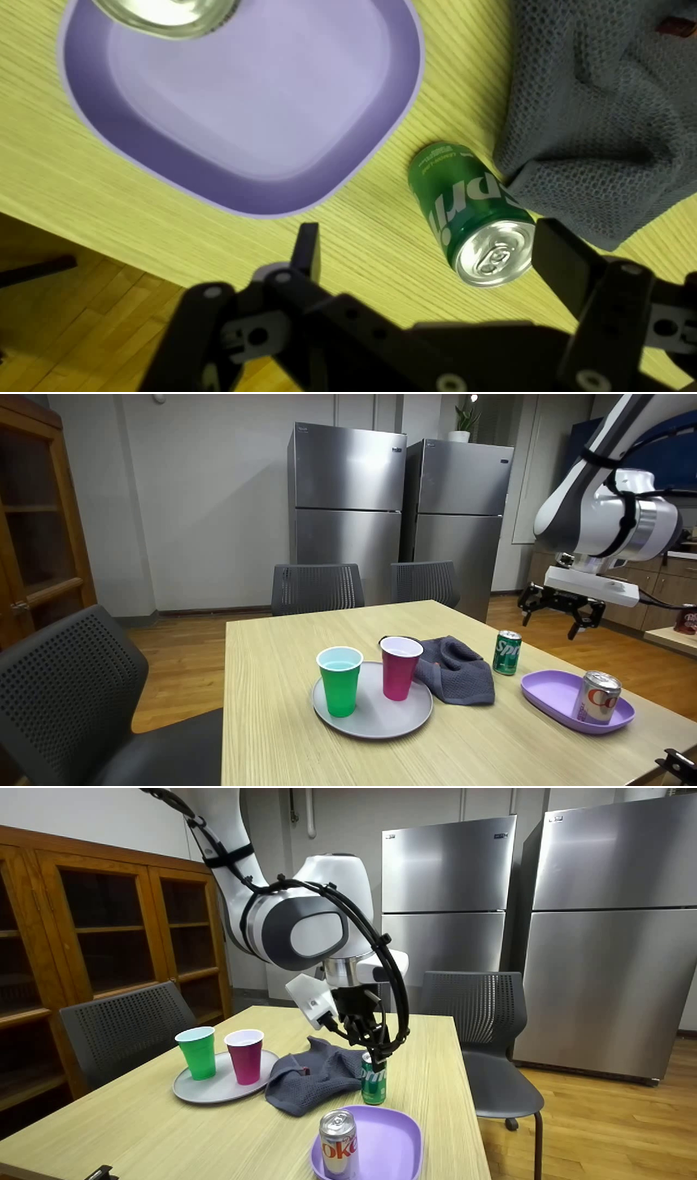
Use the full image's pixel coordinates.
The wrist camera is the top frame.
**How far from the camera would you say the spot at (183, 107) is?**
269 millimeters

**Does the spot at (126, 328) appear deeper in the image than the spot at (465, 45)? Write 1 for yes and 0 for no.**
1

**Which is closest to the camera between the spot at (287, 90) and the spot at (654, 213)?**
The spot at (287, 90)

